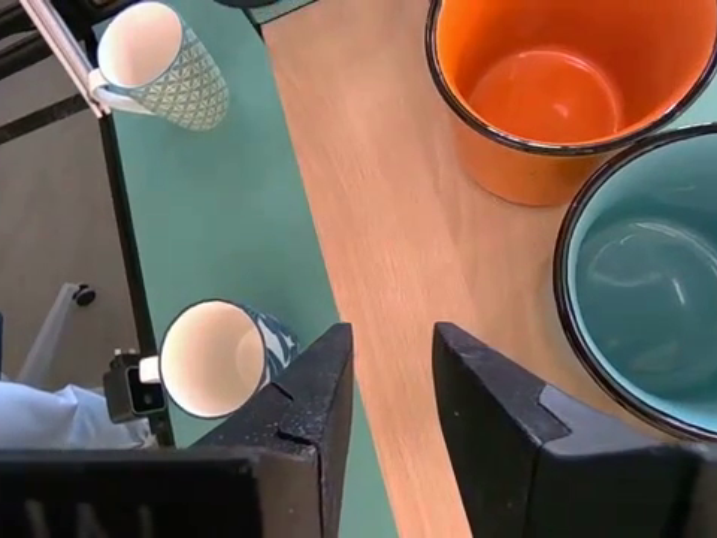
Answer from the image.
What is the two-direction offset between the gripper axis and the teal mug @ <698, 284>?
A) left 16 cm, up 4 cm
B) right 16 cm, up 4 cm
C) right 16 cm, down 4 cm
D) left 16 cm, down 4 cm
C)
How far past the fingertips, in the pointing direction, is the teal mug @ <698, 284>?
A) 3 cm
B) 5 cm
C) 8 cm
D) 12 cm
D)
